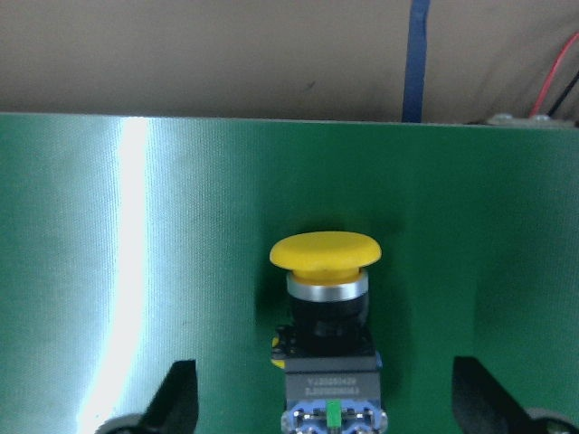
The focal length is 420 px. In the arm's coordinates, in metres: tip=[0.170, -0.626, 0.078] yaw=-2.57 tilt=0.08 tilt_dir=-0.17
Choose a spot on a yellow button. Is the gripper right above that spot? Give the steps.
Yellow button: pixel (322, 258)
Where the gripper would land: (322, 368)
Error right in the picture ≈ 0.001 m
Error up in the picture ≈ 0.044 m
Picture right, in the arm's axes = (cos(yaw), sin(yaw)) = (cos(-2.57), sin(-2.57)) = (-0.841, -0.541)
Picture up, in the arm's axes = (-sin(yaw), cos(yaw)) = (0.541, -0.841)
Move = error right × picture right + error up × picture up = 0.001 × (-0.841, -0.541) + 0.044 × (0.541, -0.841) = (0.023, -0.038) m
Goal = tip + move = (0.170, -0.626) + (0.023, -0.038) = (0.193, -0.664) m
Distance to move = √(0.023² + (-0.038)²) = 0.044 m
Lined up (within 0.02 m)? 0.044 ≥ 0.02, so no
